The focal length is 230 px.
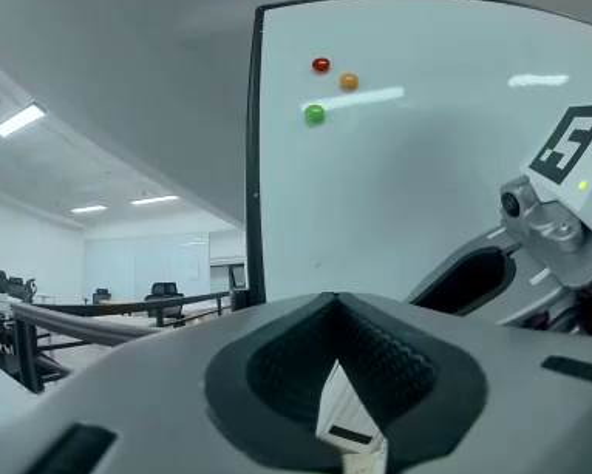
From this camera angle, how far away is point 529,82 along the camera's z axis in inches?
8.89

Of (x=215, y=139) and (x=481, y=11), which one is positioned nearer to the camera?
(x=481, y=11)

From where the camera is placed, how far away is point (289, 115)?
0.306m

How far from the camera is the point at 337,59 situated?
0.306 metres

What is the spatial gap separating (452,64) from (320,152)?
0.934 feet

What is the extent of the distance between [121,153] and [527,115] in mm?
2429

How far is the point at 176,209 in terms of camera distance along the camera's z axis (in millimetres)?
5225

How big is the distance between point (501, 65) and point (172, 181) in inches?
106.19

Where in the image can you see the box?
(351, 423)

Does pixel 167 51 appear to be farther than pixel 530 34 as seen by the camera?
Yes

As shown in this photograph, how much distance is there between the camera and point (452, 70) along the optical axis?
26.1 cm

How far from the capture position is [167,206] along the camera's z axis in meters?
5.124

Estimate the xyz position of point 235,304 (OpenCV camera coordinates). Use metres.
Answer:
(-0.068, 0.078, 0.270)

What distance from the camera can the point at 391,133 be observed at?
271mm

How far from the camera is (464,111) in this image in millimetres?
251

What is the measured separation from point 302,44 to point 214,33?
2.419 meters

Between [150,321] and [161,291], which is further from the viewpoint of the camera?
[161,291]

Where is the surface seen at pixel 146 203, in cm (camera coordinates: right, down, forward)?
(-342.4, -63.5, 496.1)
